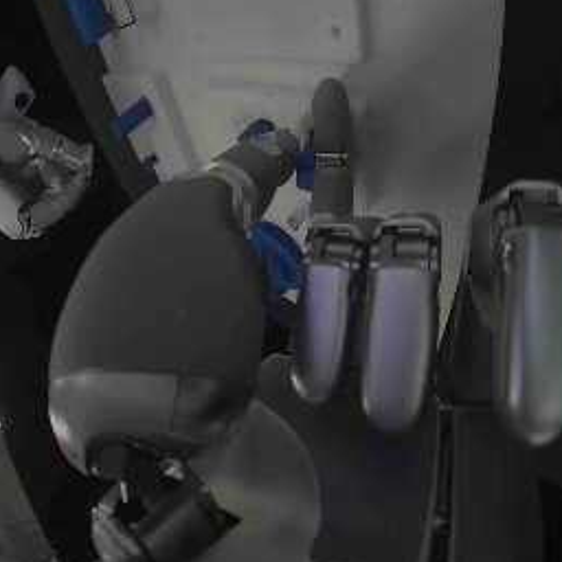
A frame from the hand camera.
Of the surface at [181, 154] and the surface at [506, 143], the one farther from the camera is the surface at [181, 154].
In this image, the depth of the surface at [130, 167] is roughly 0.478 metres.
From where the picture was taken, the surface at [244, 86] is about 0.148 metres away.
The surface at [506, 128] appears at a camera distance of 0.086 metres.
